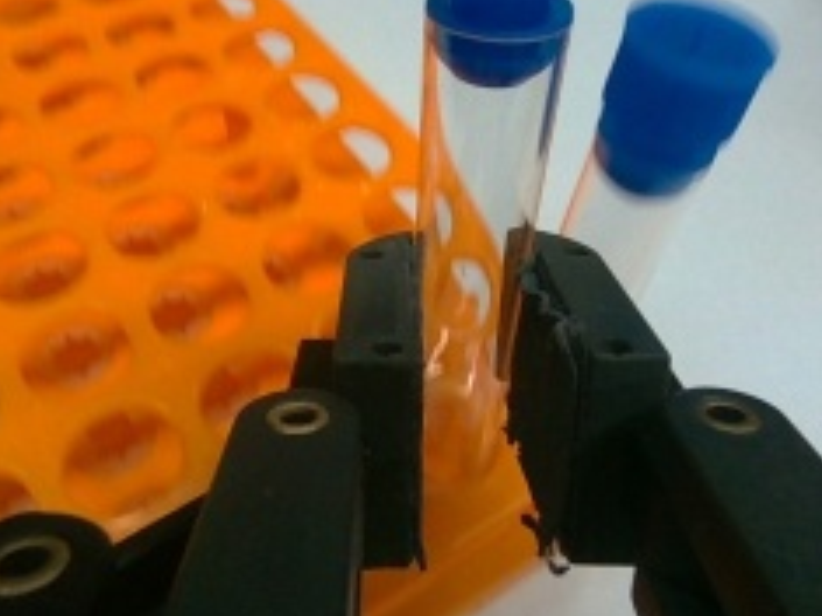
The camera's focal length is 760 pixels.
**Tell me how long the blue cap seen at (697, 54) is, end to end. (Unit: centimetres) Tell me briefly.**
close to 2.2 cm

